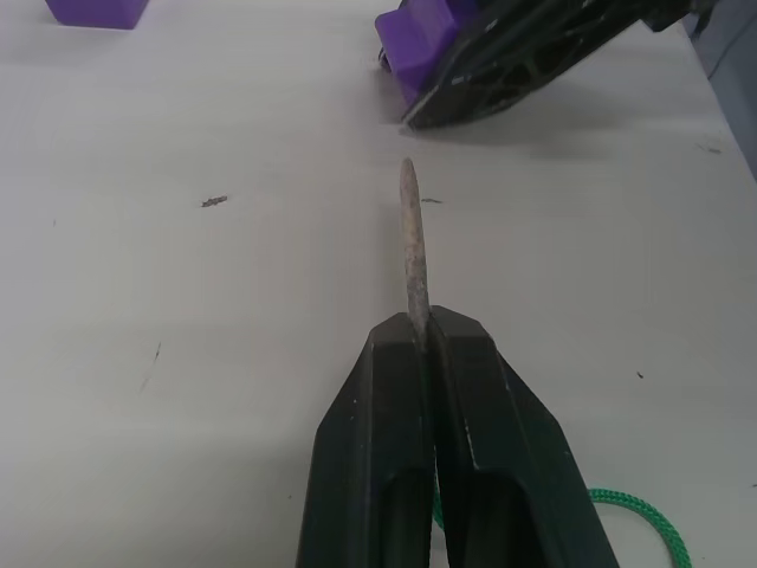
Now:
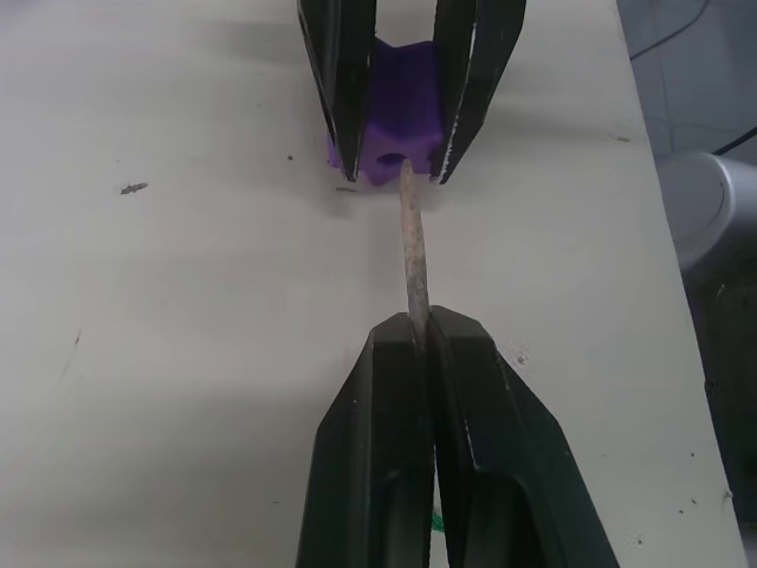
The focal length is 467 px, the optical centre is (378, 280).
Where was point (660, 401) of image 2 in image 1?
out of view
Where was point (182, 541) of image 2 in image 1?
out of view
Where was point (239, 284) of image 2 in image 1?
[326, 295]
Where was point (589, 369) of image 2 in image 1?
[718, 389]
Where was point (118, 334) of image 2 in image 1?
[199, 346]
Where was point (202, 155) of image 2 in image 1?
[283, 169]
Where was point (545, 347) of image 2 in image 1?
[664, 364]
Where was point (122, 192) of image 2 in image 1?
[203, 205]
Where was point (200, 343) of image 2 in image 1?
[286, 356]
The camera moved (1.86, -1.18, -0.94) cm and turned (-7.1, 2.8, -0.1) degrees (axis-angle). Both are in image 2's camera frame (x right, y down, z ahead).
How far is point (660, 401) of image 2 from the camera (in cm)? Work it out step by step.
Match in image 1: out of view, so can't triangulate
Depth ≈ 12.2 cm
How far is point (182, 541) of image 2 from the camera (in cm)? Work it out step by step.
Match in image 1: out of view, so can't triangulate
Depth ≈ 10.1 cm
